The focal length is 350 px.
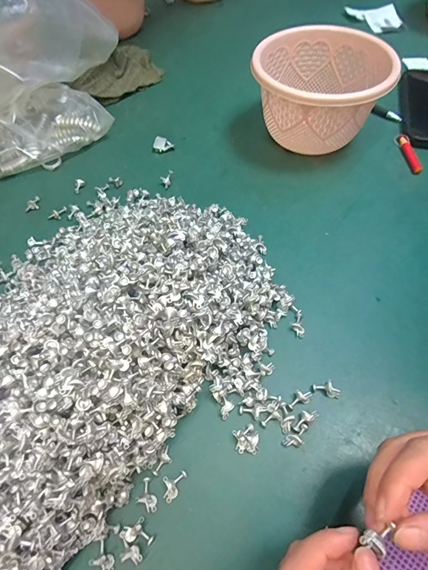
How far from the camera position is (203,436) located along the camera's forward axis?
256mm

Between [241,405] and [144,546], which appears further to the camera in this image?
[241,405]

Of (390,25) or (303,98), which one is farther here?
(390,25)

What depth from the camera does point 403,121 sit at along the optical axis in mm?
431

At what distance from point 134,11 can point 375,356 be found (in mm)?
603

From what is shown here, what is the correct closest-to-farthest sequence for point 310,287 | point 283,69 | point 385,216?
point 310,287, point 385,216, point 283,69

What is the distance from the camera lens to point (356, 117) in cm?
35.6

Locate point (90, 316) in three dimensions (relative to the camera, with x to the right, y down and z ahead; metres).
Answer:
(-0.082, 0.021, 0.235)

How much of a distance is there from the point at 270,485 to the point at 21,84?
1.465 ft

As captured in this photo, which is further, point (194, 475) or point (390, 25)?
point (390, 25)

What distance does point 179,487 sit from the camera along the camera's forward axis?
0.782 feet

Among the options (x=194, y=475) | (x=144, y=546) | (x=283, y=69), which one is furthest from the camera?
(x=283, y=69)

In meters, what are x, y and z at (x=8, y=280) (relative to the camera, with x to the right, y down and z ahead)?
(-0.191, -0.004, 0.326)

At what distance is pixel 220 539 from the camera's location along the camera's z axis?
22.2 centimetres

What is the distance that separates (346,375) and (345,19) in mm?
592

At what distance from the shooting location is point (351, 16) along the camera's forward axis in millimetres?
574

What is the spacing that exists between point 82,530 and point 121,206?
27.8 centimetres

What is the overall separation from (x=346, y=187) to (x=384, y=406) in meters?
0.231

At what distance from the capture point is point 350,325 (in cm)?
29.8

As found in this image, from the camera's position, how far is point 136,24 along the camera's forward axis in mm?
561

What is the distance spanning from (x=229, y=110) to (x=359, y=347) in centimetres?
33.8

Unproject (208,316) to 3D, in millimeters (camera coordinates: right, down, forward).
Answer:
(-4, 23, 254)

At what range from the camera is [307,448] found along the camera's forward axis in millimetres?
248
